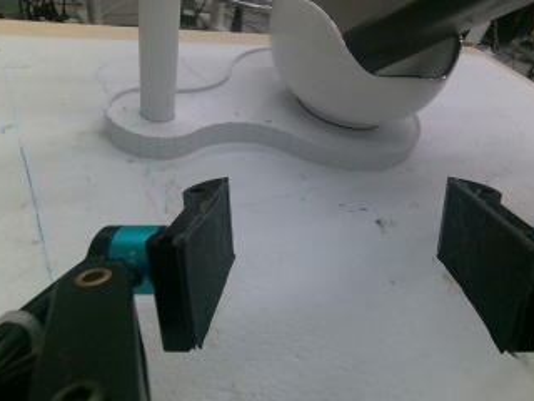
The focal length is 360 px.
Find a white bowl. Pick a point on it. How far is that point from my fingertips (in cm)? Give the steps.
Where the fingertips would meet: pixel (336, 224), depth ≈ 11.4 cm
White bowl: pixel (357, 99), depth ≈ 23.6 cm
Ahead = object depth - fingertip depth = 23.6 - 11.4 = 12.2 cm
Right of the fingertips ≈ 2.4 cm
Down from the fingertips ≈ -7.3 cm
Straight-line distance = sqrt(ahead^2 + right^2 + down^2) = sqrt(12.2^2 + 2.4^2 + (-7.3)^2) = 14.4 cm
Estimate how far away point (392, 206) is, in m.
0.246
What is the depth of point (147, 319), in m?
0.143
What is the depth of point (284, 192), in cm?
22.5
